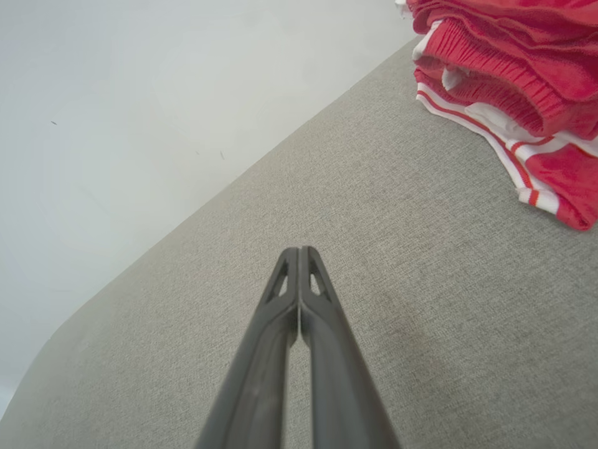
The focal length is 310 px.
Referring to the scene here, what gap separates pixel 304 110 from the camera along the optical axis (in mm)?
626

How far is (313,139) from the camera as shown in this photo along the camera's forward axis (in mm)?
371

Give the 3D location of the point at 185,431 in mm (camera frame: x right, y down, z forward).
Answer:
(-81, 147, 204)

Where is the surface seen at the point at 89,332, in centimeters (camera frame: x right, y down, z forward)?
(-29.2, 15.0, 41.4)

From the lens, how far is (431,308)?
0.16 metres

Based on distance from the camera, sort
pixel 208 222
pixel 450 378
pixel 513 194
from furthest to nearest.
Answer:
pixel 208 222, pixel 513 194, pixel 450 378

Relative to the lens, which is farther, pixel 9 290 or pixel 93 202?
pixel 9 290

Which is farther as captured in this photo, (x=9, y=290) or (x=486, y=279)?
(x=9, y=290)

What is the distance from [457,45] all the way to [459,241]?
0.11m

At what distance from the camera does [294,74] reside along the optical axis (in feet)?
1.93

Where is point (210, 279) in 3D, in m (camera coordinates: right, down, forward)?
(-0.087, 0.054, 0.298)

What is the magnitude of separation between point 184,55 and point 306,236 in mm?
477

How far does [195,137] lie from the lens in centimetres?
62.8

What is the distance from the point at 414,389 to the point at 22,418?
20.76 inches

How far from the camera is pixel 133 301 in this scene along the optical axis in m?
0.38

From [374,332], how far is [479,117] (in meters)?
0.16

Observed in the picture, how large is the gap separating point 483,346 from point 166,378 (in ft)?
0.79

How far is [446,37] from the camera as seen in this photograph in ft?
0.55

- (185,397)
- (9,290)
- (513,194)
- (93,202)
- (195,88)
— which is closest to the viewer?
(513,194)

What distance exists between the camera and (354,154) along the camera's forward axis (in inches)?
11.14

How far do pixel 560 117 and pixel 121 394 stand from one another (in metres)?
0.38

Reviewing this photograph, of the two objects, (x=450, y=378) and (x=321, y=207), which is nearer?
(x=450, y=378)

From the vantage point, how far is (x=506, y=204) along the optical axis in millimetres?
165
